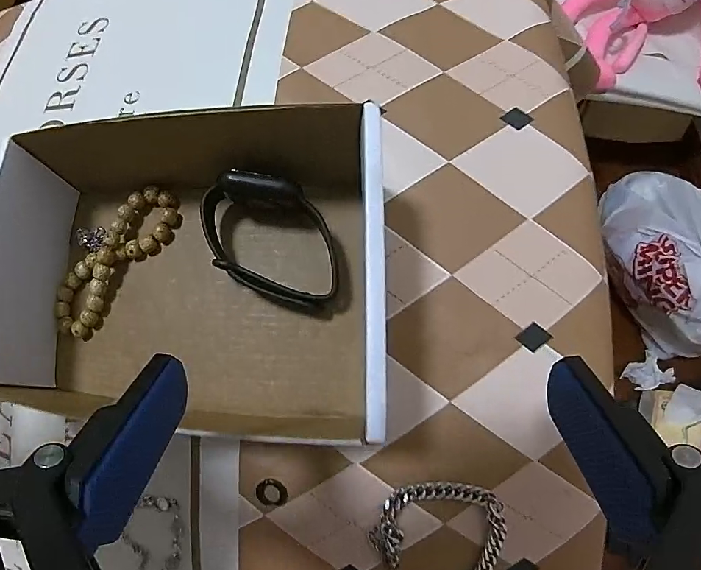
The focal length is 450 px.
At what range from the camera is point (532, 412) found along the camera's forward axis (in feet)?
0.65

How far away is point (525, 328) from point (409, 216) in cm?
7.9

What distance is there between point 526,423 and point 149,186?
0.723ft

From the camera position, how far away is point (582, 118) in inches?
22.67

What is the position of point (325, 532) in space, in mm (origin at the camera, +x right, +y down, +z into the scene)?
(-12, 116, 190)

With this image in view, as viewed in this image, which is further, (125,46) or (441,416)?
(125,46)

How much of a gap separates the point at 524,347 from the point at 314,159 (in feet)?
0.43

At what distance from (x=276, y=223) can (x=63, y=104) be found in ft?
0.61

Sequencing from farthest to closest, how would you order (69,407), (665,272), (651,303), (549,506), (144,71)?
(651,303) > (665,272) > (144,71) > (549,506) > (69,407)

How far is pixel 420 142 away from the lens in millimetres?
228

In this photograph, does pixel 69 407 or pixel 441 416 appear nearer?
pixel 69 407

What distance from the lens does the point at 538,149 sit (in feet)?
0.73

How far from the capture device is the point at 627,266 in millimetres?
530

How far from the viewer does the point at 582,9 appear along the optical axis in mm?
515

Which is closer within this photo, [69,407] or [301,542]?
[69,407]

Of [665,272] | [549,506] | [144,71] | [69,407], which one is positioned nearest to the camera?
[69,407]

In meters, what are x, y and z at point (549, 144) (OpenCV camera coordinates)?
(0.109, -0.075, 0.224)

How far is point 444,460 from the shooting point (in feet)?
0.64

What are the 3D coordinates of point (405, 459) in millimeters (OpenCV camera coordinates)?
(24, 80, 196)

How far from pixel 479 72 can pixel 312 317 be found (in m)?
0.17

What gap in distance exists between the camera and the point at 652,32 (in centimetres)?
52.5

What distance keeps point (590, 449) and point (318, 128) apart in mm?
146

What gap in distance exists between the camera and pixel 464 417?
19.8 centimetres
